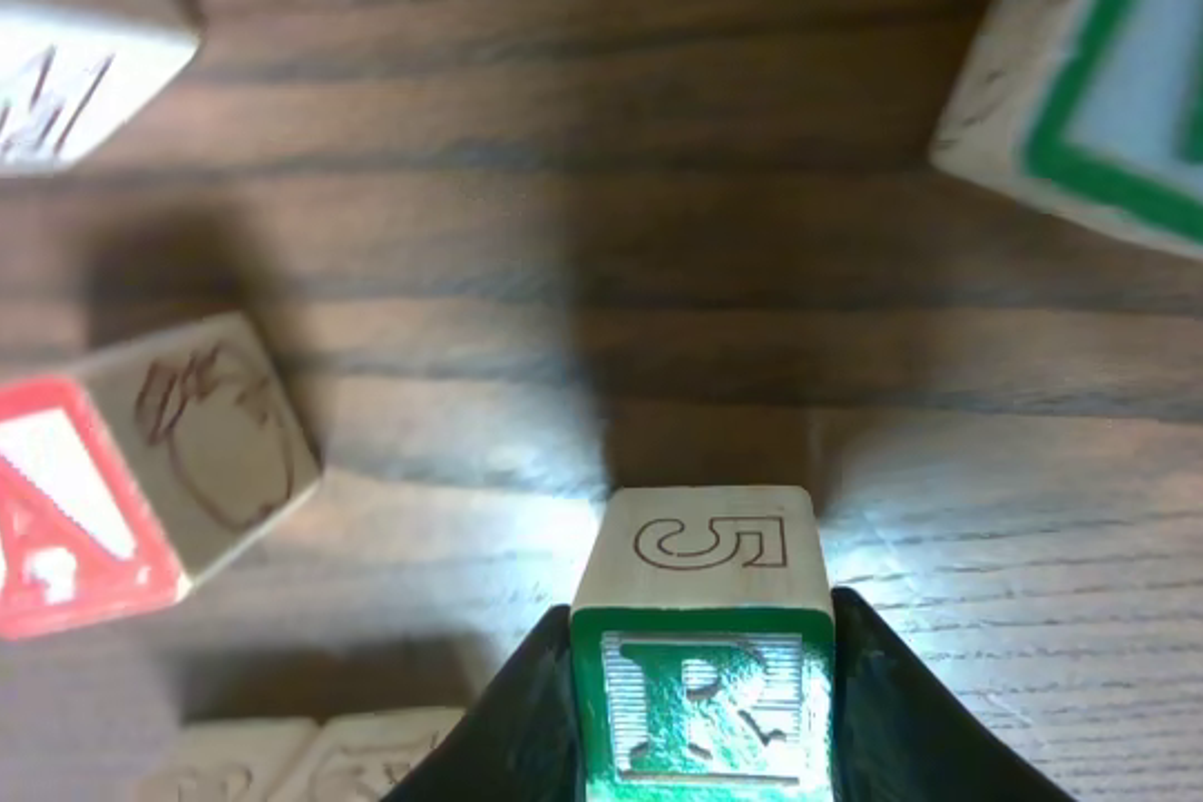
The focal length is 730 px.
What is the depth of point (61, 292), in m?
0.107
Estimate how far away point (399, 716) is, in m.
0.126
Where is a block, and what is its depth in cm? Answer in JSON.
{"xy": [702, 611], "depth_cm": 8.1}
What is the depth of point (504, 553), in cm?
11.6
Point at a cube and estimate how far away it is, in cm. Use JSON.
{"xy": [148, 460], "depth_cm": 8.4}
